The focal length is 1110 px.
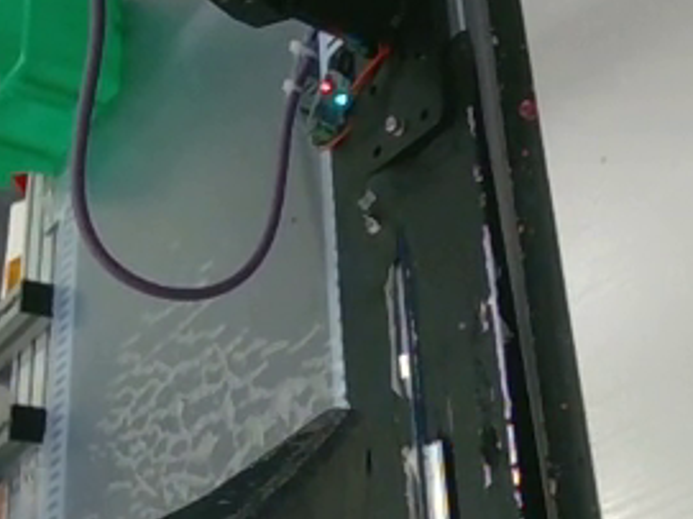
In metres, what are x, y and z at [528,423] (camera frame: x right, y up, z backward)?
(0.079, -0.071, -0.476)

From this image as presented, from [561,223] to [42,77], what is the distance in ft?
1.882

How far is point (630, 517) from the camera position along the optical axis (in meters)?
0.411

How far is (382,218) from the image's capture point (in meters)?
0.592

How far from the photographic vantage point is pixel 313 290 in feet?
2.091

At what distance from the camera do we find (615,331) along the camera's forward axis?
0.441 meters

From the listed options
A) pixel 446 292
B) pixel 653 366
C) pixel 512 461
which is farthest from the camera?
pixel 446 292

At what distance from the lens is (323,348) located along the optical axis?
0.613 metres

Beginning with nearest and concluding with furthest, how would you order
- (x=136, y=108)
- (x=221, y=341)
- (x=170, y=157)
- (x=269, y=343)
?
(x=269, y=343)
(x=221, y=341)
(x=170, y=157)
(x=136, y=108)

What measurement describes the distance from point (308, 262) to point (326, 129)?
2.99 inches

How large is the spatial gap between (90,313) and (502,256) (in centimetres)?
46.6

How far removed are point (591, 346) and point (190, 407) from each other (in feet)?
1.120

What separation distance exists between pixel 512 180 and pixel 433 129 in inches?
2.34

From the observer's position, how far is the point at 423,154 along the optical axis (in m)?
0.575

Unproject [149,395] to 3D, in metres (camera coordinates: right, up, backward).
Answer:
(-0.126, -0.091, -0.779)

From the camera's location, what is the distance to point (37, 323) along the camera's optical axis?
97.3 centimetres

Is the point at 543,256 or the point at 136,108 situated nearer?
the point at 543,256

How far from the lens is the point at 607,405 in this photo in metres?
0.435

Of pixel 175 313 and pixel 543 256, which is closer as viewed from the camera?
pixel 543 256

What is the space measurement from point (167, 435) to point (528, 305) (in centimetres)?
32.5

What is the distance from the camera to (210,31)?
839 mm

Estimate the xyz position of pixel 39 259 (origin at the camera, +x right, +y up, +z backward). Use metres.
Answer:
(-0.251, -0.001, -1.016)

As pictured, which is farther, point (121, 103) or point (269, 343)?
point (121, 103)
